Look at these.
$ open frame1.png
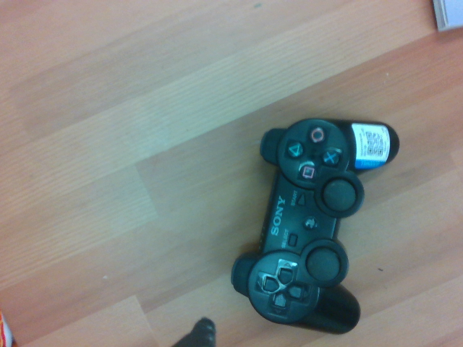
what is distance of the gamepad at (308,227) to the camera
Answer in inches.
10.1 in
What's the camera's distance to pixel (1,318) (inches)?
11.8 in
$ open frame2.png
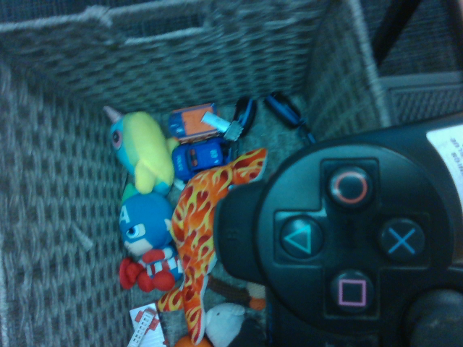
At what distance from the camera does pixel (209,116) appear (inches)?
27.4 in
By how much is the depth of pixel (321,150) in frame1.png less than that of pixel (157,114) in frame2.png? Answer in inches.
18.7 in
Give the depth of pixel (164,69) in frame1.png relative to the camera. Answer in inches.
11.8 in
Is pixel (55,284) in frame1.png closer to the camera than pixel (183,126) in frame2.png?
yes
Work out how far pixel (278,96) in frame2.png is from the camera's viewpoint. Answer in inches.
27.1 in
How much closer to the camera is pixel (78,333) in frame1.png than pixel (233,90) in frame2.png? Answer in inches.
14.0 in
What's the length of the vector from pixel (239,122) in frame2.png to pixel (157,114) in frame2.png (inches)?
5.6 in
